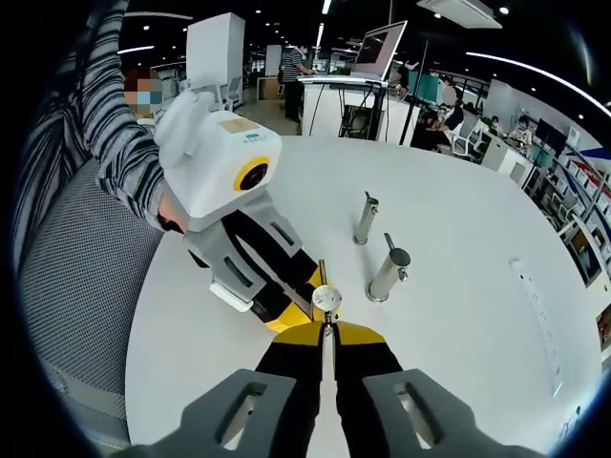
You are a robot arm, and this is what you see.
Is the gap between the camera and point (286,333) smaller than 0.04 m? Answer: No.
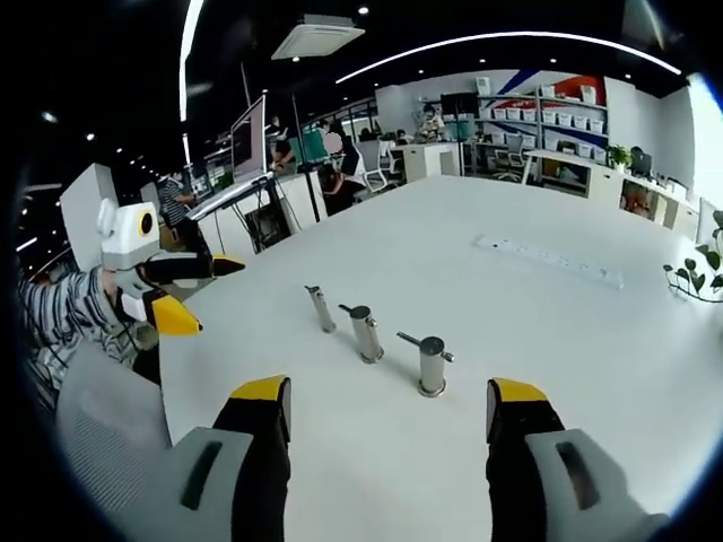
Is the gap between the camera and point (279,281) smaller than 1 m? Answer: Yes.
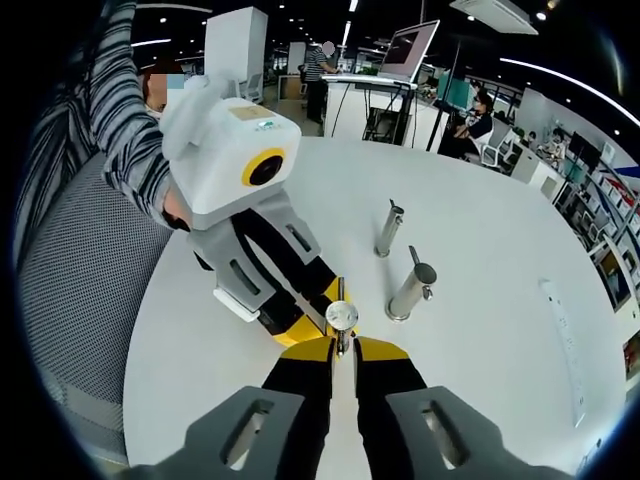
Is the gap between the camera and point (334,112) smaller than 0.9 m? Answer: No.
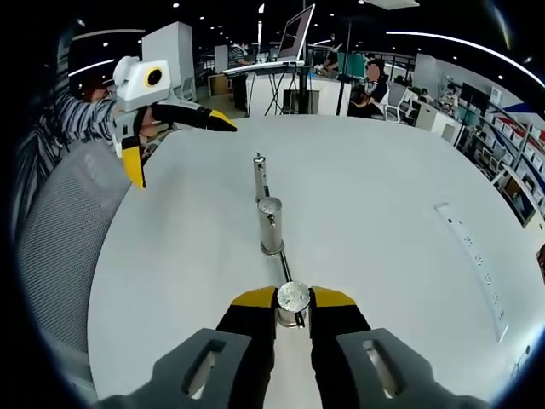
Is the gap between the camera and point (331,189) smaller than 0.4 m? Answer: Yes.
